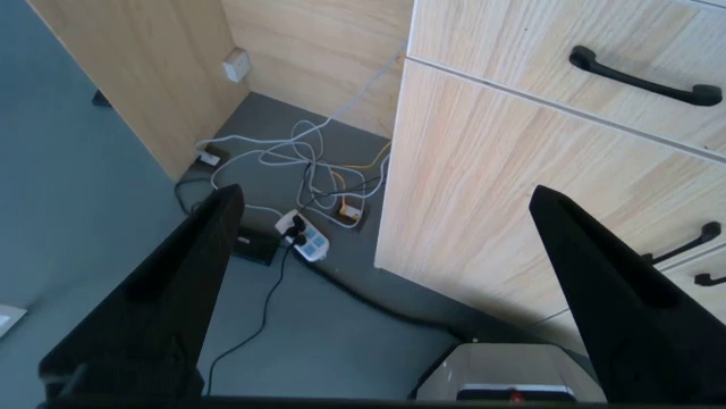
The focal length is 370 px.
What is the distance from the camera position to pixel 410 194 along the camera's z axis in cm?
65.1

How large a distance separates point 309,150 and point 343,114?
16.0cm

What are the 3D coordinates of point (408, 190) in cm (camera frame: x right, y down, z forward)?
(8.2, -3.2, 63.9)

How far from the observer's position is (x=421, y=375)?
924 mm

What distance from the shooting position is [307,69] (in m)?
1.101

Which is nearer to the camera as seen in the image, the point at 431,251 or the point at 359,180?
the point at 431,251

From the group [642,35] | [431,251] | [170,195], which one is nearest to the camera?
[642,35]

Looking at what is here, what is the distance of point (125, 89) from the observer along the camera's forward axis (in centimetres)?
87.2

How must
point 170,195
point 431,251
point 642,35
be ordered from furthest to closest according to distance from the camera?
point 170,195
point 431,251
point 642,35

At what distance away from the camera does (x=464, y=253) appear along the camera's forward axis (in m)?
0.747

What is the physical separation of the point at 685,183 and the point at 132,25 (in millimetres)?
1039

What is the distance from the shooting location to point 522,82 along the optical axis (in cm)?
39.1

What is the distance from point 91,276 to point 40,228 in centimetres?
22.7

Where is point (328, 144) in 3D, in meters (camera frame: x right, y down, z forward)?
(-0.104, -0.206, 1.193)

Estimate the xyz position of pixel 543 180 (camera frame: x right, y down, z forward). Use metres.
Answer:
(0.243, -0.039, 0.494)

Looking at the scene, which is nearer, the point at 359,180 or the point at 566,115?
the point at 566,115

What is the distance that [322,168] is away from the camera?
45.50 inches

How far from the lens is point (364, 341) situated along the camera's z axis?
955mm

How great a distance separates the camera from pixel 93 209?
107.5 cm

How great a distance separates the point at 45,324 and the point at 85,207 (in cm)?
32.9

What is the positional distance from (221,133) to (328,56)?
437mm

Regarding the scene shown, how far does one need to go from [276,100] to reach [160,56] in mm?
403

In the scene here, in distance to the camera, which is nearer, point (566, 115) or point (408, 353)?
point (566, 115)
